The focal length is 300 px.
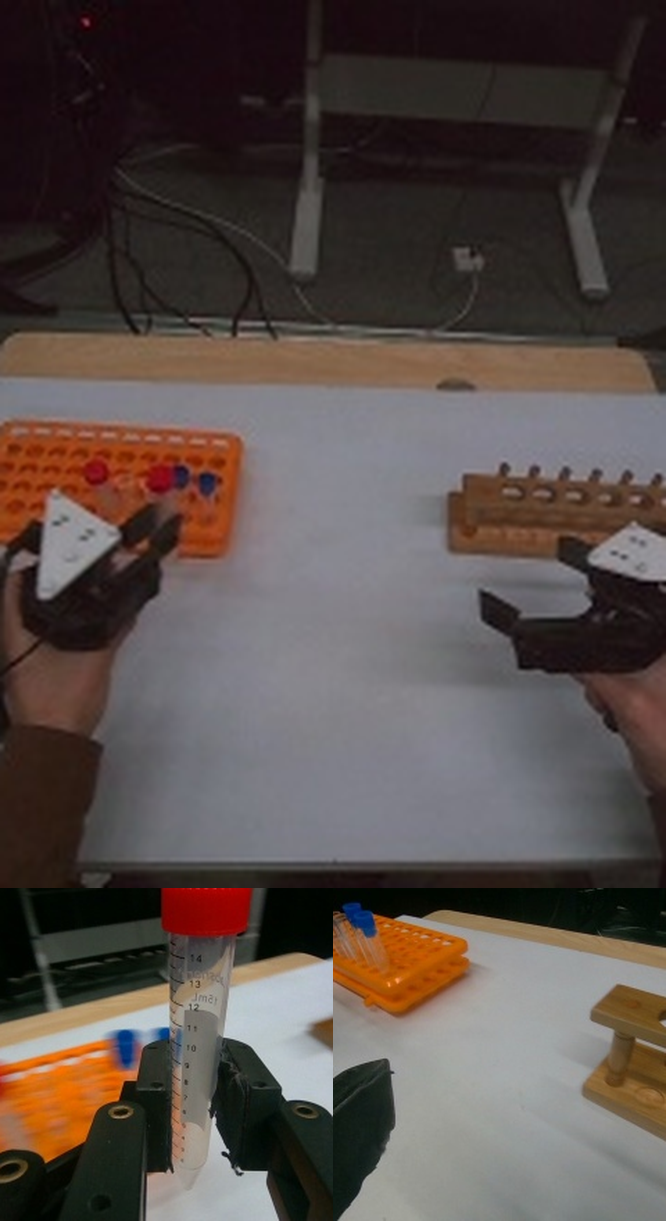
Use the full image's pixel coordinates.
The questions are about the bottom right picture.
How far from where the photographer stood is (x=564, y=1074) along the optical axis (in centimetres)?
25.6

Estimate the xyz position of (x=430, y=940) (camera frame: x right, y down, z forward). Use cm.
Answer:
(-8.8, -14.7, 38.8)

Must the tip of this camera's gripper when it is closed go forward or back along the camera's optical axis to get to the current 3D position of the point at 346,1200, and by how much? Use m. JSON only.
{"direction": "back", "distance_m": 0.047}

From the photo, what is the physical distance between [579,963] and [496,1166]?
28.5 centimetres

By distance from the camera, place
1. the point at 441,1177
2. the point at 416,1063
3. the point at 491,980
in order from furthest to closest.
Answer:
1. the point at 491,980
2. the point at 416,1063
3. the point at 441,1177

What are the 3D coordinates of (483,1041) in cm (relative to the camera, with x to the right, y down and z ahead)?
(-1.6, -1.3, 30.2)

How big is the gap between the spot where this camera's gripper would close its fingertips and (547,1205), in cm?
11.3

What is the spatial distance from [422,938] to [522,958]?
0.442ft

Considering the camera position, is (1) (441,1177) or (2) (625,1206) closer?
(2) (625,1206)

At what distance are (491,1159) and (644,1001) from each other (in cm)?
14.3

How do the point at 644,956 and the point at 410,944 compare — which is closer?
the point at 410,944

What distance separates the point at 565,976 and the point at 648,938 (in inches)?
65.28

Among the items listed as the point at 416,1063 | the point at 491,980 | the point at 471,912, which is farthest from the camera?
the point at 471,912

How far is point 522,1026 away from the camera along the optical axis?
1.020 ft

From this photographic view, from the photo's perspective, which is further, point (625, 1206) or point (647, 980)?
point (647, 980)

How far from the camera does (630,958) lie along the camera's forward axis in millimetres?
420

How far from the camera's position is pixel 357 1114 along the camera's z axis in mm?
68

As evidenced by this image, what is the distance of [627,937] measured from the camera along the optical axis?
175.9 centimetres

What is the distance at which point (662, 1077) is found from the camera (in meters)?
0.22

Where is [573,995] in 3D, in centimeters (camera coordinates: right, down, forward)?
(8.4, -6.7, 33.8)

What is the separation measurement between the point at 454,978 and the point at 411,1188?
0.27 meters

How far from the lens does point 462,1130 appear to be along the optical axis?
0.23 m

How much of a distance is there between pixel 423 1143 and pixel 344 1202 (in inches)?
6.58

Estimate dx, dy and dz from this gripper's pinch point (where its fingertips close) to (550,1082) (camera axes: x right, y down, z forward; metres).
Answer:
(0.030, 0.017, 0.140)

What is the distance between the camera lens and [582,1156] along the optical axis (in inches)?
7.95

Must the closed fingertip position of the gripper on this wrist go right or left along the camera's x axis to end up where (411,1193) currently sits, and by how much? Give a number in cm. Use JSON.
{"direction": "left", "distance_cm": 7.0}

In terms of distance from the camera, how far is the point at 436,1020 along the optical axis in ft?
1.11
